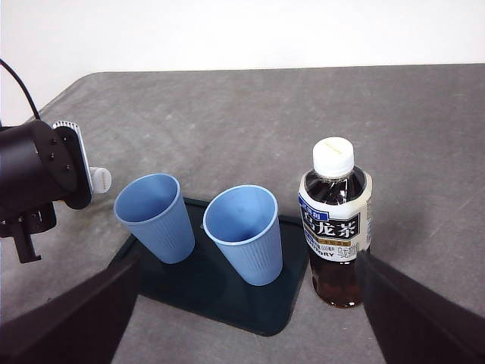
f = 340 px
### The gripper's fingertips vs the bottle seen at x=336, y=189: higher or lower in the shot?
In the shot, the gripper's fingertips appear lower than the bottle seen at x=336, y=189.

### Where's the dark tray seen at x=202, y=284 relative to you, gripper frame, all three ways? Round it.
I'd say 2 inches left, 8 inches down and 10 inches forward.

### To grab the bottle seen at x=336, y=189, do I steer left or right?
For the bottle, it's right.

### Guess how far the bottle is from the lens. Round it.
The depth is 10 inches.

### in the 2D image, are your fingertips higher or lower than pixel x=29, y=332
In the 2D image, the fingertips appear higher than pixel x=29, y=332.

